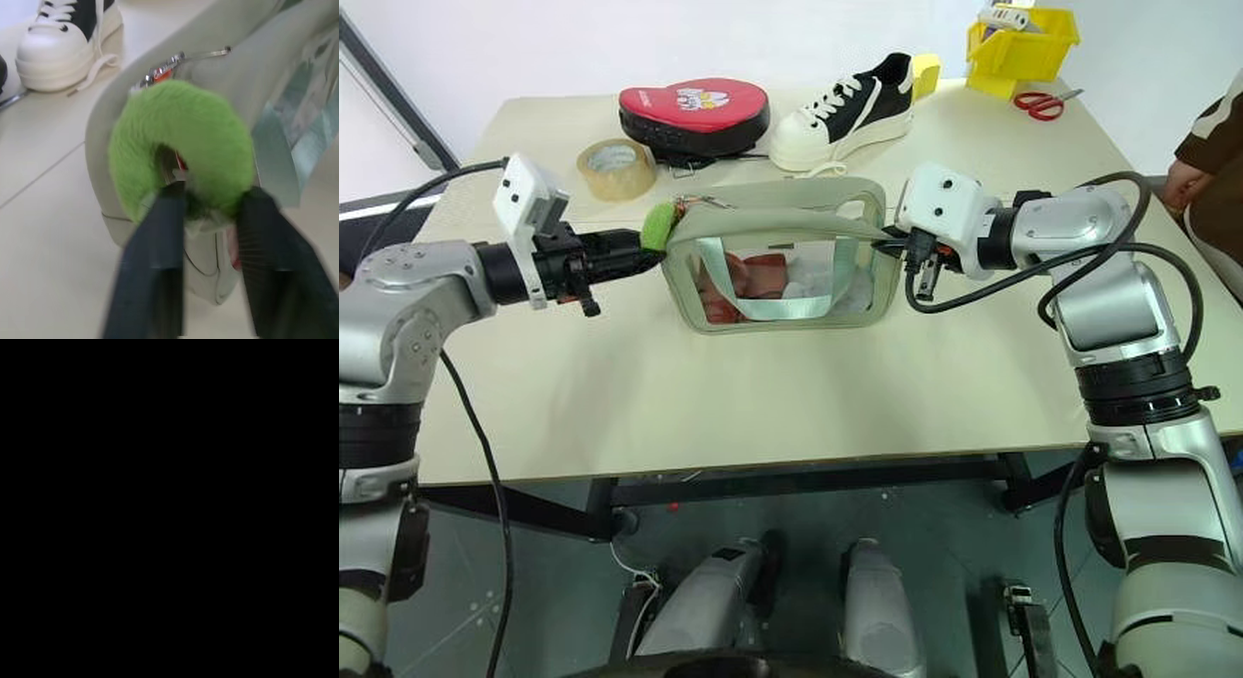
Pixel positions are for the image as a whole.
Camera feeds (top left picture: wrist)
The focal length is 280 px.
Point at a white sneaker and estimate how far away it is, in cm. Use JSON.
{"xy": [69, 40], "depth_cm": 36.1}
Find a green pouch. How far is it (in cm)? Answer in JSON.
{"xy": [267, 78], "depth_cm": 11.4}
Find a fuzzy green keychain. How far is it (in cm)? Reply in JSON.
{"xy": [189, 137], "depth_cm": 8.1}
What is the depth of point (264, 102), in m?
0.11
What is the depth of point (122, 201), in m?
0.10
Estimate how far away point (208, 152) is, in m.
0.08
